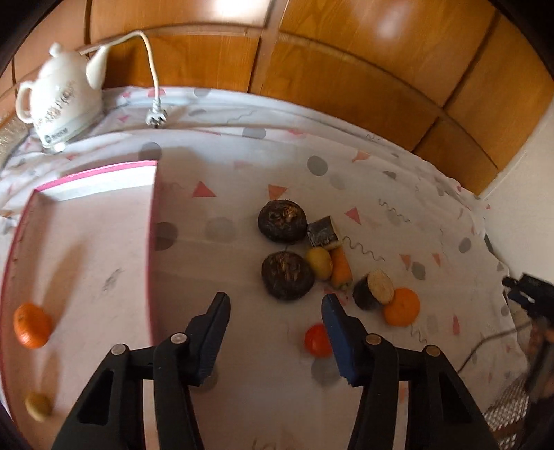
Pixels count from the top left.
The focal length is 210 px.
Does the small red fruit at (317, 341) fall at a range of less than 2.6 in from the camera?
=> nope
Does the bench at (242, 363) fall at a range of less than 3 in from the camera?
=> nope
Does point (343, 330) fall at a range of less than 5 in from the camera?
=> yep
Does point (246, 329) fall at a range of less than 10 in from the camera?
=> yep
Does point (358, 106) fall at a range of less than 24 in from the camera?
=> yep
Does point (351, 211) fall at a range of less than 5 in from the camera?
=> nope
